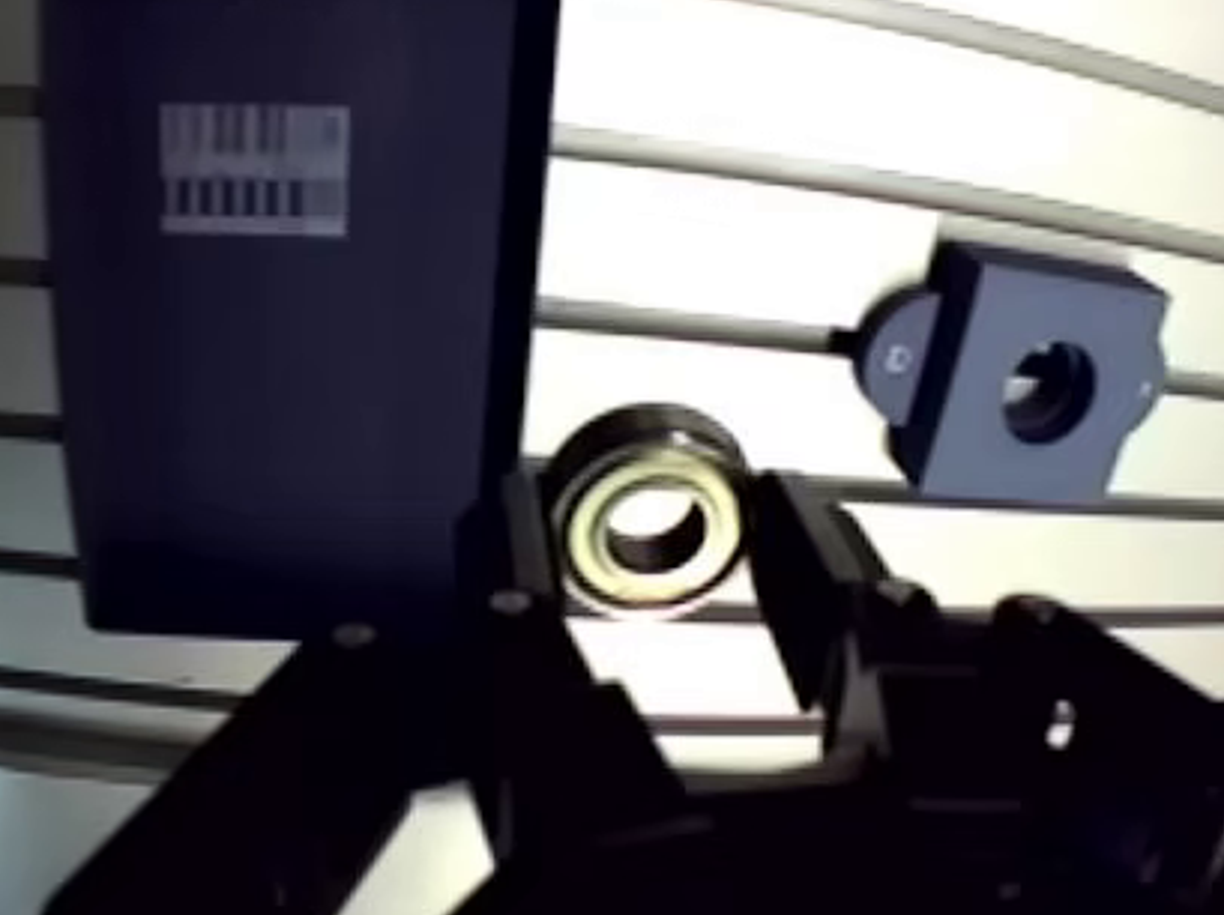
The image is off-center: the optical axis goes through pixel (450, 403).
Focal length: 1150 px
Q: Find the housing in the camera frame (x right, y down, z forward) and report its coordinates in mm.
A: (188, -6, 343)
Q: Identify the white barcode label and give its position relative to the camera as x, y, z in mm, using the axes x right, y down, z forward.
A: (-52, -62, 298)
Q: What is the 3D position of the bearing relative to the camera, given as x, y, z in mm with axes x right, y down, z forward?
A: (32, 18, 178)
